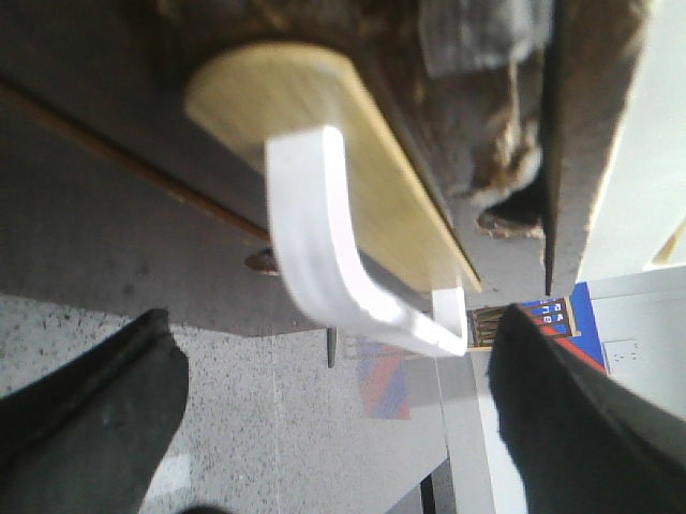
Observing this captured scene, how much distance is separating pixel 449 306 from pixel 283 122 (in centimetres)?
15.7

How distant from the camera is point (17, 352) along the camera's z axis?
0.202 m

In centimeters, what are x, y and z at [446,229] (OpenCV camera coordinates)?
(3.2, -0.1, 16.2)

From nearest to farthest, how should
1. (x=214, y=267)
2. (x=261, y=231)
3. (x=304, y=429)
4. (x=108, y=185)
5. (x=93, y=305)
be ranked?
1. (x=108, y=185)
2. (x=261, y=231)
3. (x=214, y=267)
4. (x=93, y=305)
5. (x=304, y=429)

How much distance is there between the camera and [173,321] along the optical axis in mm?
278

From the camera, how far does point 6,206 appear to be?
12.3 centimetres

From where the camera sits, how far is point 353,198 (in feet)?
0.415

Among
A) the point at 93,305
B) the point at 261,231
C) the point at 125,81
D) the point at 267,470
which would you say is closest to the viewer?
the point at 125,81

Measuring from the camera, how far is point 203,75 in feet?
0.271

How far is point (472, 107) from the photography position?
9.8 centimetres

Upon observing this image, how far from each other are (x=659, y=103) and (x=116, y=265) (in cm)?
16.0

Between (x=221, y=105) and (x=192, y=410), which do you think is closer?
(x=221, y=105)

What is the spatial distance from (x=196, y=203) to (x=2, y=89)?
53 millimetres

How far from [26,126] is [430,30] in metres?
0.071

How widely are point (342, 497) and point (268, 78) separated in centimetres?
46.2

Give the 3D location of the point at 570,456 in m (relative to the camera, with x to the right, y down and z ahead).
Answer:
(0.035, 0.034, 0.081)

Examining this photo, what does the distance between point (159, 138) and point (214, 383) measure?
0.246 m

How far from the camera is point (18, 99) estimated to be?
3.40 inches

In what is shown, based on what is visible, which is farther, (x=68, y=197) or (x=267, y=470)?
(x=267, y=470)

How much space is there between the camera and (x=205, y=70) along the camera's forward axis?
82 mm

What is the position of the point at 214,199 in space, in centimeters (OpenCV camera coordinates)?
(-3.2, -0.8, 13.2)

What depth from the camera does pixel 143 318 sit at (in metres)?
0.097

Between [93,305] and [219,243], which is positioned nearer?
[219,243]
